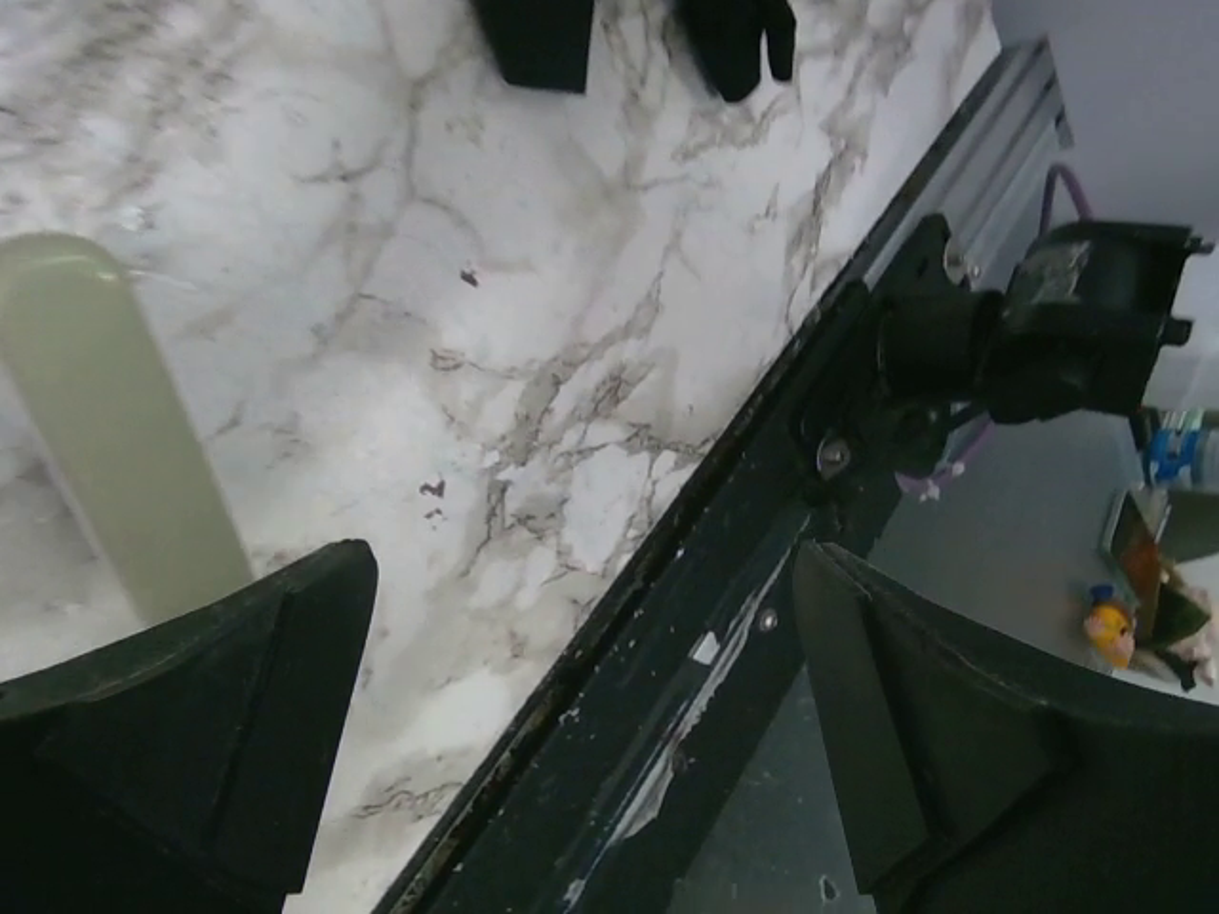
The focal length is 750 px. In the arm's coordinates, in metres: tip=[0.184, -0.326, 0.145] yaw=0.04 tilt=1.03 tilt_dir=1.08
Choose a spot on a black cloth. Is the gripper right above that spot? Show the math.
Black cloth: pixel (726, 29)
Going straight down, the gripper lands at: (344, 510)
Error right in the image ≈ 0.152 m
Error up in the image ≈ 0.197 m
Image right, in the arm's axes = (cos(yaw), sin(yaw)) = (cos(0.04), sin(0.04)) = (0.999, 0.040)
Image up, in the arm's axes = (-sin(yaw), cos(yaw)) = (-0.040, 0.999)
Move = error right × image right + error up × image up = 0.152 × (0.999, 0.040) + 0.197 × (-0.040, 0.999) = (0.144, 0.203) m
Target = tip + move = (0.184, -0.326) + (0.144, 0.203) = (0.328, -0.123) m
Length of the move = √(0.144² + 0.203²) = 0.249 m
Lined up (within 0.02 m)? 0.249 ≥ 0.02, so no
